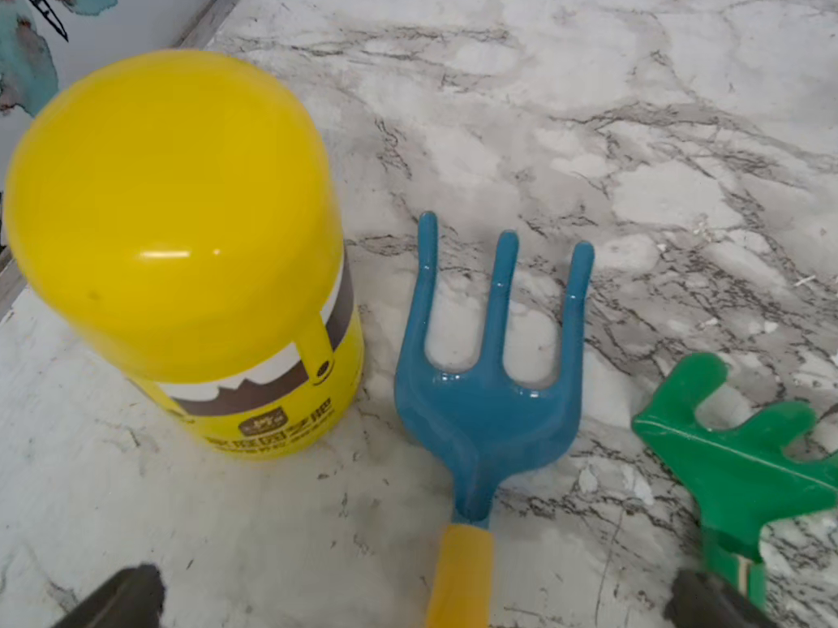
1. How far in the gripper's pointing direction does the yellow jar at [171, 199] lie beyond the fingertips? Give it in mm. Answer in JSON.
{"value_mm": 46}
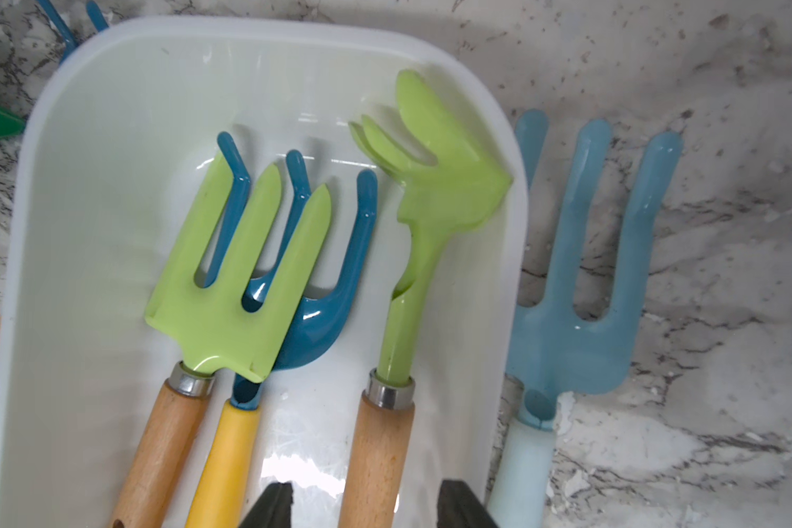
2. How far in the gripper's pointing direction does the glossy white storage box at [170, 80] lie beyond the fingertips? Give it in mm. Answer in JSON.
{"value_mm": 79}
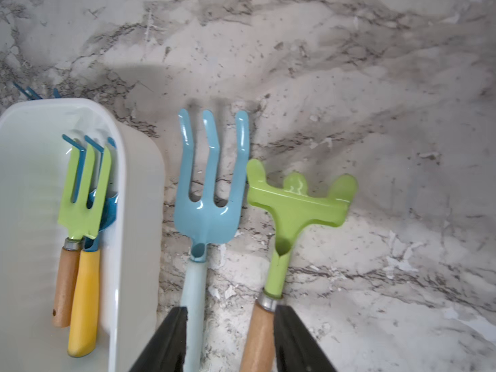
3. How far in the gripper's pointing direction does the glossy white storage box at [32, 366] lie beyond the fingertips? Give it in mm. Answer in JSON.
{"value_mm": 63}
